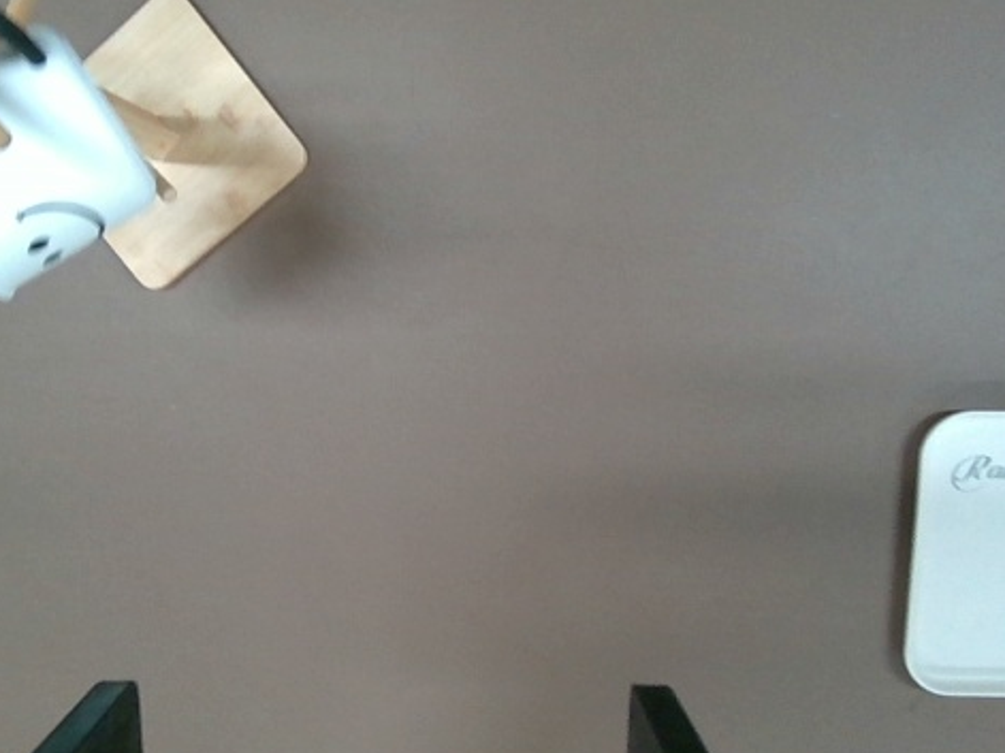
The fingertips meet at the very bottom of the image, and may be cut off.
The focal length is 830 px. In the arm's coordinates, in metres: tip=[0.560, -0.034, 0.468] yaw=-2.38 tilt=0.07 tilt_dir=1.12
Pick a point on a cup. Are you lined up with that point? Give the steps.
Cup: at (5, 173)
Spot straight below the gripper: (468, 426)
Error right in the image: about -0.174 m
Error up in the image: about 0.144 m
Image right, in the arm's axes = (cos(yaw), sin(yaw)) = (cos(-2.38), sin(-2.38)) = (-0.724, -0.690)
Image up, in the arm's axes = (-sin(yaw), cos(yaw)) = (0.690, -0.724)
Move = error right * image right + error up * image up = -0.174 * (-0.724, -0.690) + 0.144 * (0.690, -0.724) = (0.225, 0.016) m
New position = tip + move = (0.560, -0.034) + (0.225, 0.016) = (0.785, -0.018) m
Distance to move = sqrt(0.225^2 + 0.016^2) = 0.226 m
Lined up (within 0.02 m)? 0.226 >= 0.02, so no
